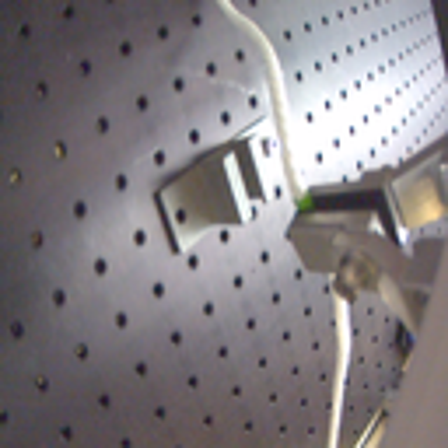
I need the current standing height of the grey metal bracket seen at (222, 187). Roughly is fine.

3 centimeters

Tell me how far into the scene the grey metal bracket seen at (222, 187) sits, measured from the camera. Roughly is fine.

20 centimeters

